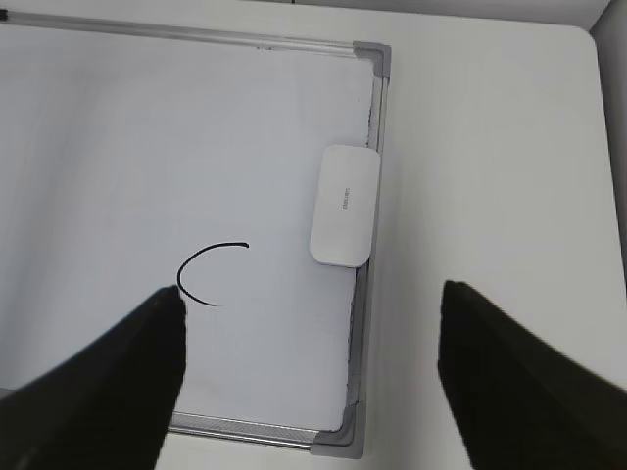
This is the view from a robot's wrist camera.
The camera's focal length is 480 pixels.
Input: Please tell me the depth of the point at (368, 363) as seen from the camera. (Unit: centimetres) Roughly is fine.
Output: About 47 cm.
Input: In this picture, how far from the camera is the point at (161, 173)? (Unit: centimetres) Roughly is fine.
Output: About 54 cm.
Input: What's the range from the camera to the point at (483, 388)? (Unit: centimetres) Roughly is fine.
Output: About 10 cm.
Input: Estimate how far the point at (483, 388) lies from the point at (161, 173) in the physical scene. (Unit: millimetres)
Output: About 495 mm.
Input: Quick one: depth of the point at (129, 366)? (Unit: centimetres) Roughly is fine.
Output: About 9 cm.
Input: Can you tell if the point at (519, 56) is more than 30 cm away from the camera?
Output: Yes.
